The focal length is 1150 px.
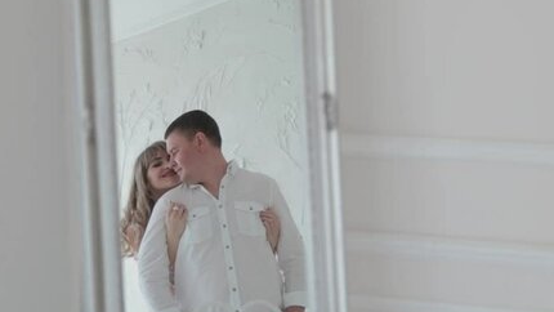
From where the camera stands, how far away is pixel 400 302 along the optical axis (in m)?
1.77

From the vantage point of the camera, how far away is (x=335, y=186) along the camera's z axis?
1686mm

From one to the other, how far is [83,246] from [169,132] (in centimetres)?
21

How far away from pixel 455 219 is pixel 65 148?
60 cm

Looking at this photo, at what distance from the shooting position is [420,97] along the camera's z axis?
1733mm

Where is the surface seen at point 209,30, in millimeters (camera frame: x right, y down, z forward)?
(-97, -181, 1647)

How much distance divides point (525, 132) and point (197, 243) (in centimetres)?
51

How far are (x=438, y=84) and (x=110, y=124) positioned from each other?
1.62 feet

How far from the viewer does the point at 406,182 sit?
1.75 meters

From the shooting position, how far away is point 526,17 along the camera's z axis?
5.51ft

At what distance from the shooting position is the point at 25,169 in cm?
165

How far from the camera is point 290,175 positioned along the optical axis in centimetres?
168

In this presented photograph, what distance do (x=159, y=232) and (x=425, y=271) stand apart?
0.41 meters

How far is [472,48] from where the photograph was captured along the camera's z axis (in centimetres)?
171

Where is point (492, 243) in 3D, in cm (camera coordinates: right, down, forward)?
(32, 13, 172)

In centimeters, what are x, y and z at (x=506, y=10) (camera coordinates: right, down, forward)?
(34, -21, 169)

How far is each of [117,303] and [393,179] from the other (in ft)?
1.50

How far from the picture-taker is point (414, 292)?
1.77 meters
